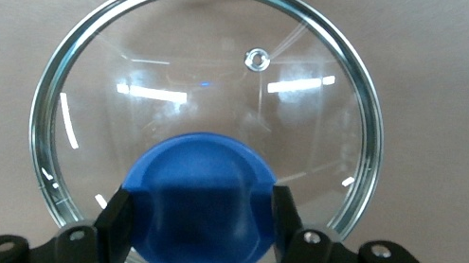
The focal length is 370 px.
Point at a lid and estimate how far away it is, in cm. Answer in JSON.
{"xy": [227, 57], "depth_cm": 22.2}
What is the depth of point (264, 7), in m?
0.217
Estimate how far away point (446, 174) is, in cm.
24.9
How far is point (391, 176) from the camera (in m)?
0.249
